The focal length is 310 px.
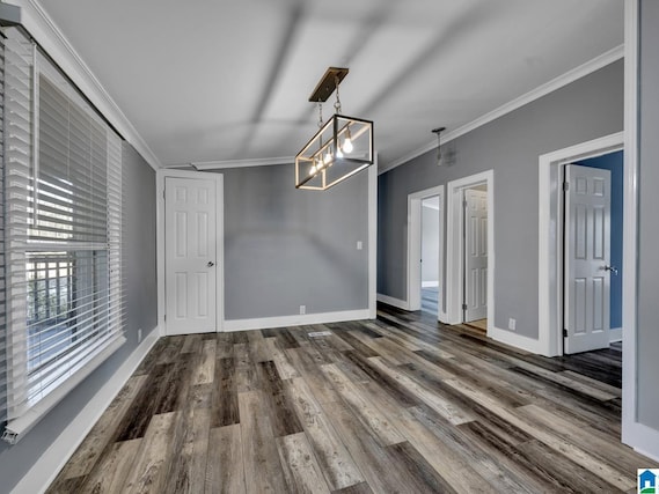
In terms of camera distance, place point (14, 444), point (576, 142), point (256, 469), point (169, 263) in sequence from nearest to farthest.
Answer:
point (14, 444) → point (256, 469) → point (576, 142) → point (169, 263)

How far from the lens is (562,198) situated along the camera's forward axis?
3.12m

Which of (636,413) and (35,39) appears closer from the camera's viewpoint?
(35,39)

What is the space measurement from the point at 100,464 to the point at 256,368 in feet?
4.55

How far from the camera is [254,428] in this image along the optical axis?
76.6 inches

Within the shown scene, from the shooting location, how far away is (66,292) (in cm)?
179

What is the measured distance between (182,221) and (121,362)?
6.36 ft

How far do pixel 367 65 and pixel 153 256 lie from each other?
123 inches

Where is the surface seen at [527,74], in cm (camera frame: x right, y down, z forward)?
(173, -151, 272)

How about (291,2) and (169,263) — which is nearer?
(291,2)

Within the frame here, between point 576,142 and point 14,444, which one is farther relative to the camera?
point 576,142

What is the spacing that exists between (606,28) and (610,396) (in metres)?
2.61

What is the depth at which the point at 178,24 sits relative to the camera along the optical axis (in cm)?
162

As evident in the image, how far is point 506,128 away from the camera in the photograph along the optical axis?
3.44 metres

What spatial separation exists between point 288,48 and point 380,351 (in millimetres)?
2854

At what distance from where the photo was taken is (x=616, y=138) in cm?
249

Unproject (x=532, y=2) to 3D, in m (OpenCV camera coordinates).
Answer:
(1.19, -1.44, 1.83)

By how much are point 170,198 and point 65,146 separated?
2327 mm

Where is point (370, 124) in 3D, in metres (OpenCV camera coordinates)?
(0.27, -0.80, 2.04)

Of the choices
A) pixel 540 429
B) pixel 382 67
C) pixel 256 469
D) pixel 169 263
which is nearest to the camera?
pixel 256 469

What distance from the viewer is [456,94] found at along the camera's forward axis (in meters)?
3.01

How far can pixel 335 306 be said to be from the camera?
4640 millimetres

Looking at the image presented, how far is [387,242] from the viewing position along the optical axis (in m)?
6.03
